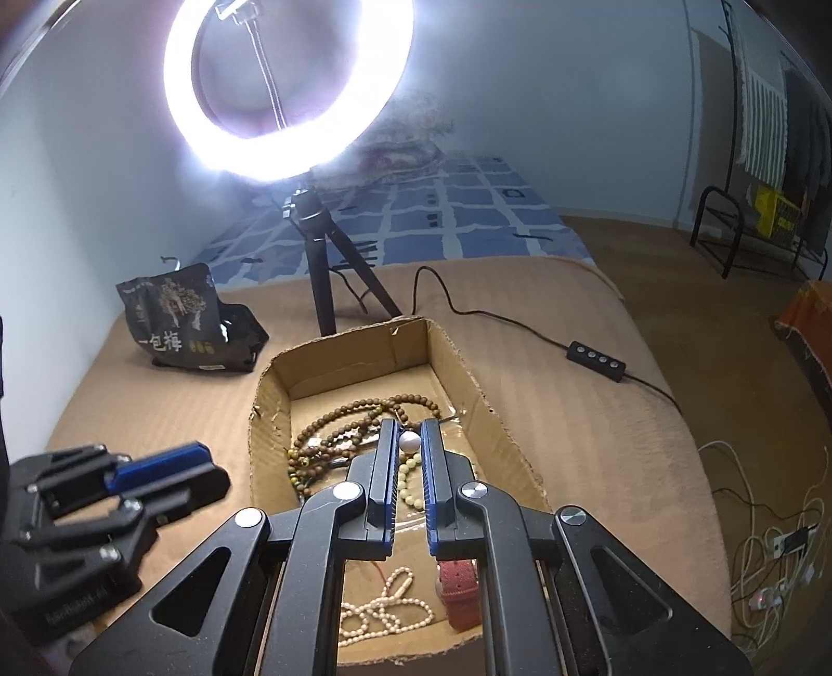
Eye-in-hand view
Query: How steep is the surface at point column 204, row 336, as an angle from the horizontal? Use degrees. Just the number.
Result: 70
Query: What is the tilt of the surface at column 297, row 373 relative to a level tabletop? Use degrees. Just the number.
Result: 87
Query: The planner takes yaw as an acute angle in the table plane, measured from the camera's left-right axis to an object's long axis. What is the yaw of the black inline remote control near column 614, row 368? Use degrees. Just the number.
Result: 41
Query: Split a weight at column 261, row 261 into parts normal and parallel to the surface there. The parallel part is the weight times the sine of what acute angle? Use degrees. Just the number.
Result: 0
